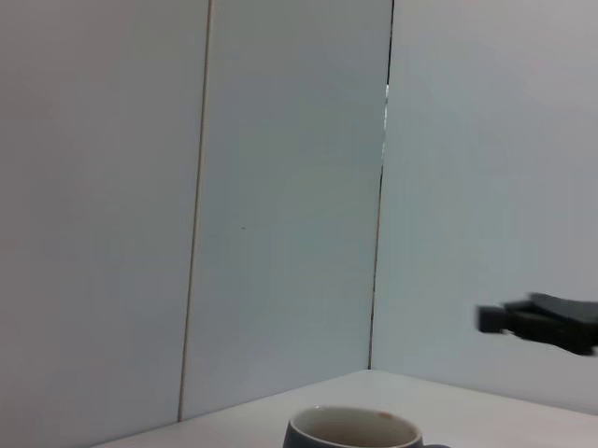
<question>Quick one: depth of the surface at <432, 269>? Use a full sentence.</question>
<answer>From where the picture was taken, the surface at <432, 269> is about 0.875 m away.</answer>
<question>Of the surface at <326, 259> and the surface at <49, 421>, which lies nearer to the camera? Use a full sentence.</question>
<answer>Comparing the surface at <326, 259> and the surface at <49, 421>, the smaller distance from the camera belongs to the surface at <49, 421>.</answer>
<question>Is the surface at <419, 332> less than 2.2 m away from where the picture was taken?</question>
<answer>Yes.</answer>
